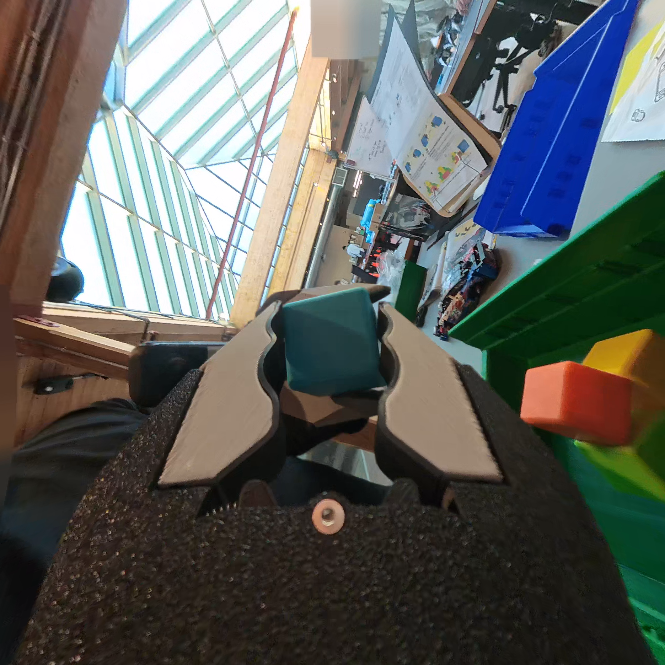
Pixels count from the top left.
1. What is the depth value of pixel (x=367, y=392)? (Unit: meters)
0.145 meters
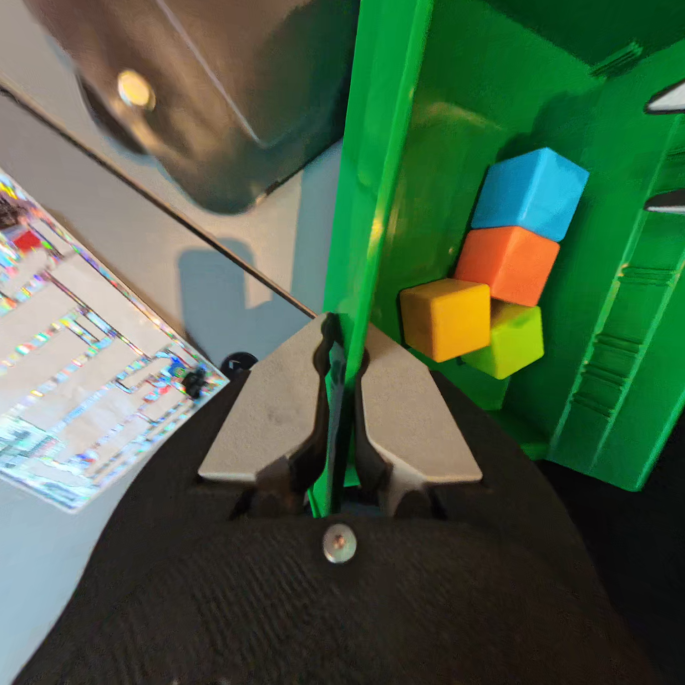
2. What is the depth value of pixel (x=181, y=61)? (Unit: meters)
0.123 meters
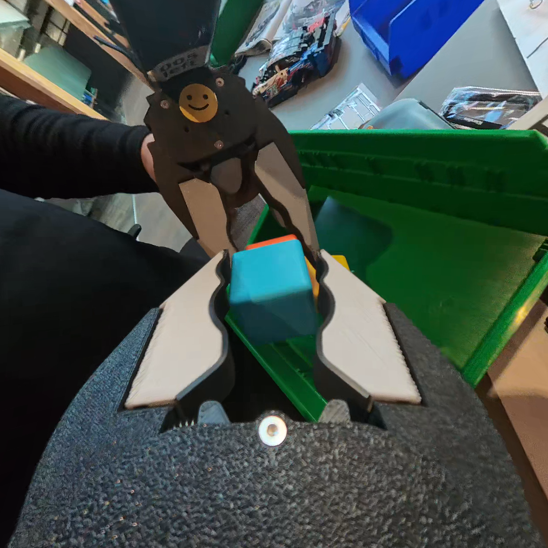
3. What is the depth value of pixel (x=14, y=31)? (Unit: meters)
4.407 meters
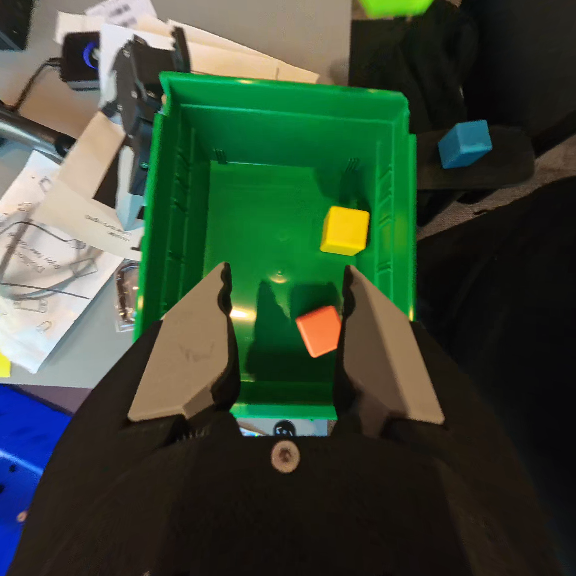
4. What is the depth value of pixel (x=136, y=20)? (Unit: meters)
0.327 meters
